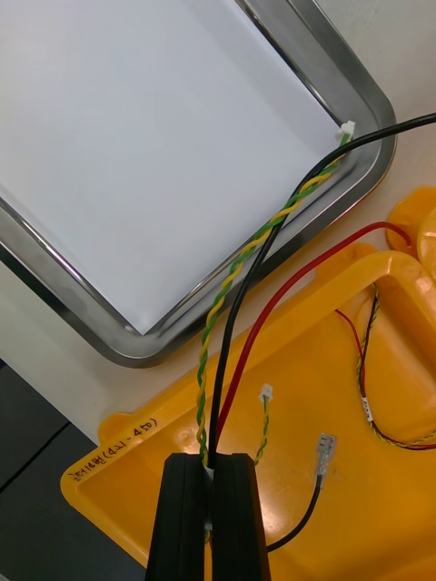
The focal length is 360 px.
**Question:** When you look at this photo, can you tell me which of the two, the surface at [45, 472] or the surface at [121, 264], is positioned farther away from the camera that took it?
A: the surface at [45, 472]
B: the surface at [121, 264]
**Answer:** A

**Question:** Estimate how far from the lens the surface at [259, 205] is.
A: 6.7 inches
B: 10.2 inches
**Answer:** B

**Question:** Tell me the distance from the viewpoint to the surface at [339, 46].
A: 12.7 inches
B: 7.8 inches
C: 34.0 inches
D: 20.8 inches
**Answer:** B

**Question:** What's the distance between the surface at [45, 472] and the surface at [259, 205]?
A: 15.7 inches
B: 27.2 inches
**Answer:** B

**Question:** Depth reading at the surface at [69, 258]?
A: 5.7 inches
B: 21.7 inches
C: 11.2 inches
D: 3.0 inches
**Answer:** C

